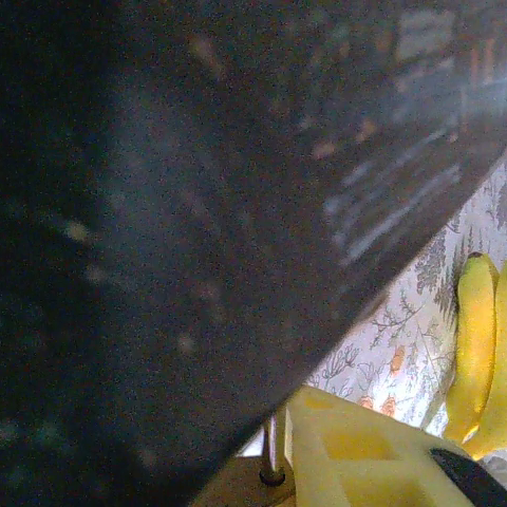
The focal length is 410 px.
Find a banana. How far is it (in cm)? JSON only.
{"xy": [475, 345], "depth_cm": 34.0}
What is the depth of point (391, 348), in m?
0.26
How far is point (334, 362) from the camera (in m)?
0.21
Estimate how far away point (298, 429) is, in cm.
7.0
